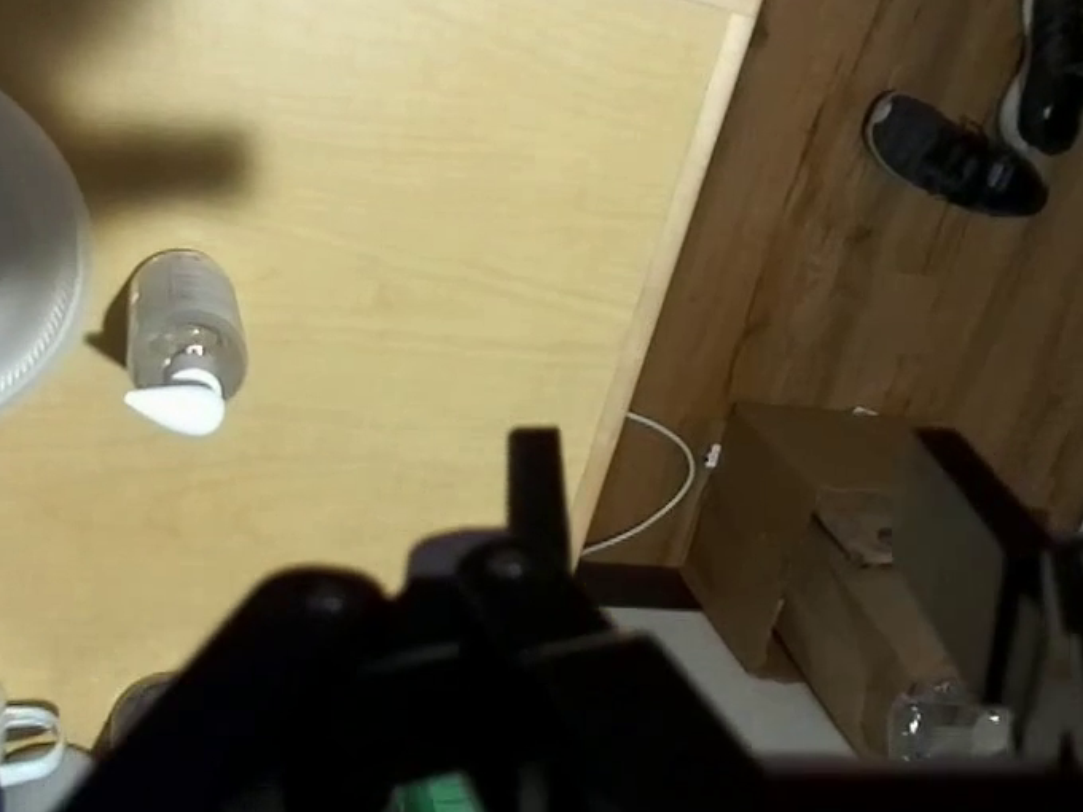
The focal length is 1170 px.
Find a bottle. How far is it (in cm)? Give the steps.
Location: (187, 344)
Endpoints: (128, 343), (244, 343)
Apparent size = 244 - 128 = 116 px
Real size: about 5.6 cm
Distance = focal length * real size / apparent size = 1170 * 5.6 / 116 = 56.5 cm
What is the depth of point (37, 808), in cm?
74.3
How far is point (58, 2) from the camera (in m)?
0.581
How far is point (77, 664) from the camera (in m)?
0.744
